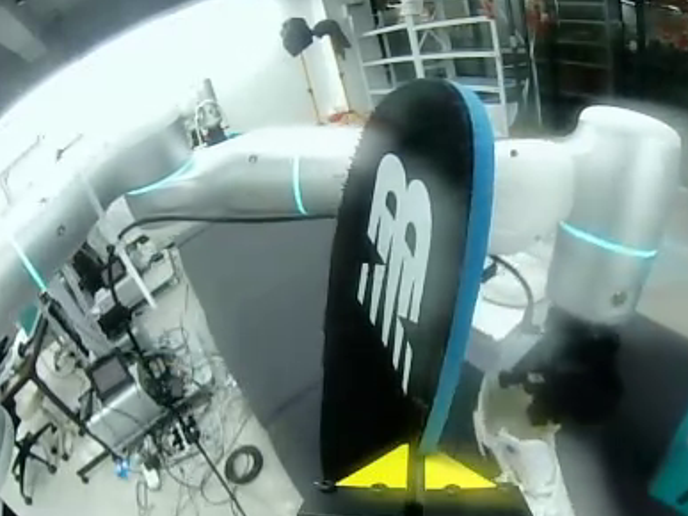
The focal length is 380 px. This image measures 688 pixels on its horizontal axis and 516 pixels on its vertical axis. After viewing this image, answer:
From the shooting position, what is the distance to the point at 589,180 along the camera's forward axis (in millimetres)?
241

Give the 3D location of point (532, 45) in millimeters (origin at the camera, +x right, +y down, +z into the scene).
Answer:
(1538, -1990, 2678)

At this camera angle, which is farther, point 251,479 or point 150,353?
point 150,353

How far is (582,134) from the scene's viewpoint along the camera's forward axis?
24.9 cm

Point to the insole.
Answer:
[400,273]

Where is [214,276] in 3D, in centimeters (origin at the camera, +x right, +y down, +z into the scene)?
(-45.5, 5.3, 125.7)

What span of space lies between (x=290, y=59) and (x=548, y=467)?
16.609 feet

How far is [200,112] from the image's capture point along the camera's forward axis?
1.469 metres

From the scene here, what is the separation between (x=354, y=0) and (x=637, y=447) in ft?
18.834

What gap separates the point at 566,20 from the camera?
393.6 cm

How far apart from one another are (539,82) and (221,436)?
3752mm

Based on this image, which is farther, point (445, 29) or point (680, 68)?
point (445, 29)

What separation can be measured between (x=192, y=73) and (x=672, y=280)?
4.933 meters

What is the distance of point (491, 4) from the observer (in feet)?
8.450

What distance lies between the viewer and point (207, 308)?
1104mm

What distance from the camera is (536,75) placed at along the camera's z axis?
9.441 feet

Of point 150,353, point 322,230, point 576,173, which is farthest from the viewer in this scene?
point 150,353

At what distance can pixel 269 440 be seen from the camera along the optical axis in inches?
25.22
